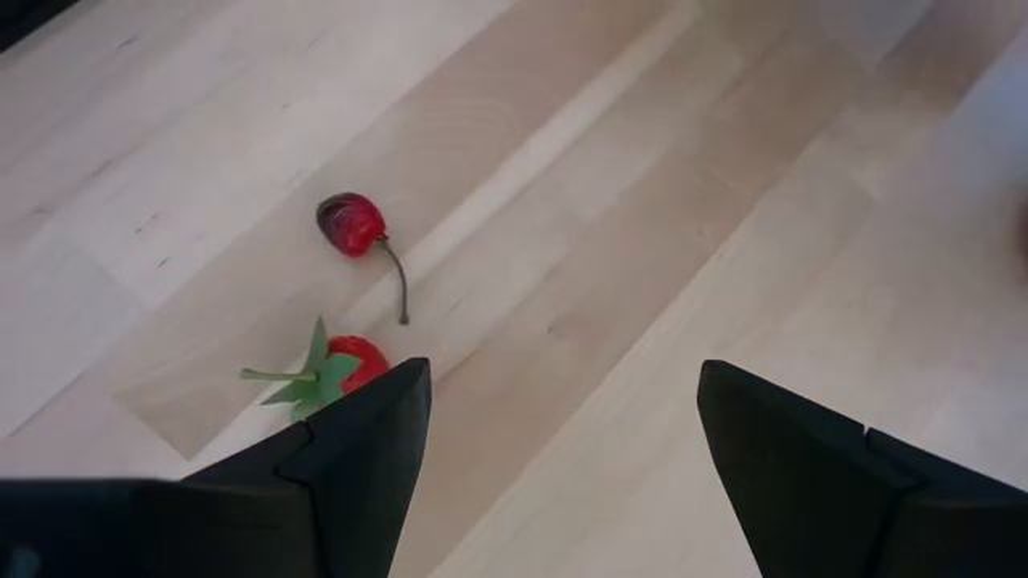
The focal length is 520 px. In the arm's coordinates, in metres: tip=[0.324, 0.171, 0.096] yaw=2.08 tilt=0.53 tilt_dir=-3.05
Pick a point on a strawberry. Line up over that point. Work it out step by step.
Strawberry: pixel (349, 368)
Where the gripper would land: (486, 374)
Error right in the image ≈ -0.051 m
Error up in the image ≈ 0.002 m
Image right, in the arm's axes = (cos(yaw), sin(yaw)) = (cos(2.08), sin(2.08)) = (-0.487, 0.873)
Image up, in the arm's axes = (-sin(yaw), cos(yaw)) = (-0.873, -0.487)
Move = error right × image right + error up × image up = -0.051 × (-0.487, 0.873) + 0.002 × (-0.873, -0.487) = (0.023, -0.045) m
Target = tip + move = (0.324, 0.171) + (0.023, -0.045) = (0.347, 0.126) m
Distance to move = √(0.023² + (-0.045)²) = 0.051 m
Lined up before the move (within 0.02 m)? 0.051 ≥ 0.02, so no
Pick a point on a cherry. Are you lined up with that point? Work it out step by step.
Cherry: pixel (349, 223)
Where the gripper would land: (486, 374)
Error right in the image ≈ -0.054 m
Error up in the image ≈ 0.054 m
Image right, in the arm's axes = (cos(yaw), sin(yaw)) = (cos(2.08), sin(2.08)) = (-0.487, 0.873)
Image up, in the arm's axes = (-sin(yaw), cos(yaw)) = (-0.873, -0.487)
Move = error right × image right + error up × image up = -0.054 × (-0.487, 0.873) + 0.054 × (-0.873, -0.487) = (-0.021, -0.073) m
Target = tip + move = (0.324, 0.171) + (-0.021, -0.073) = (0.303, 0.098) m
Distance to move = √((-0.021)² + (-0.073)²) = 0.076 m
Lined up (within 0.02 m)? 0.076 ≥ 0.02, so no
